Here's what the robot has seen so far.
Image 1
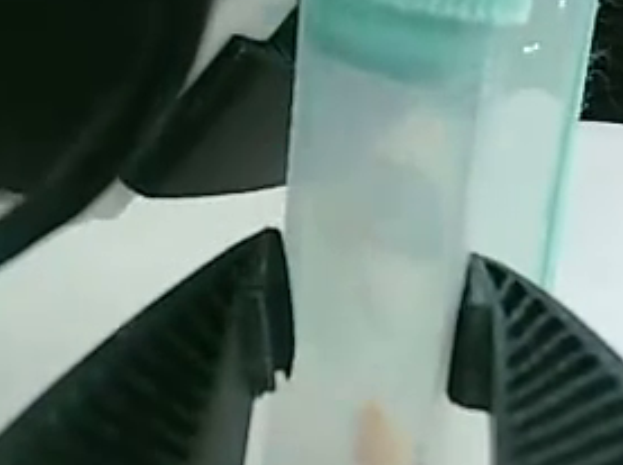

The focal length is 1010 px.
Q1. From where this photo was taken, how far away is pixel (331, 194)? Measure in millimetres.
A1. approximately 135 mm

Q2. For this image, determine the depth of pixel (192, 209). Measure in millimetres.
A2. approximately 472 mm

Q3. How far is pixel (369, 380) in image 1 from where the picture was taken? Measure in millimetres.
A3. approximately 148 mm

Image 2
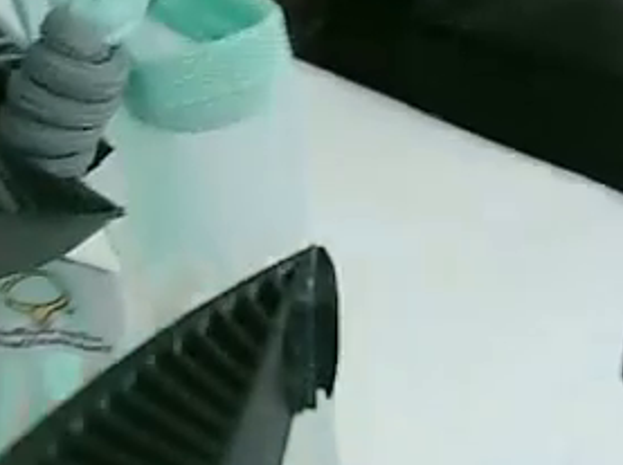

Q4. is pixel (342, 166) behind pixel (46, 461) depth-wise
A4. yes

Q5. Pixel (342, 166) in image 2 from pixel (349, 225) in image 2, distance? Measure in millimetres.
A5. approximately 47 mm

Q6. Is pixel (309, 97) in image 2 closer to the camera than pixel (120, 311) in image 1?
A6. no

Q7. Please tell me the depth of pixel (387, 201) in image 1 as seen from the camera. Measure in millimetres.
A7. approximately 133 mm

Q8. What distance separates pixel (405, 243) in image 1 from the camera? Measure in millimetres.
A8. approximately 136 mm

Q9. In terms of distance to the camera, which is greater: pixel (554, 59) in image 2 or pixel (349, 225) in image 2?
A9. pixel (554, 59) in image 2

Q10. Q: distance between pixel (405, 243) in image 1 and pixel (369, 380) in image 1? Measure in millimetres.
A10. approximately 23 mm

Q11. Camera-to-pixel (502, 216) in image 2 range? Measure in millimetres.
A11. approximately 519 mm

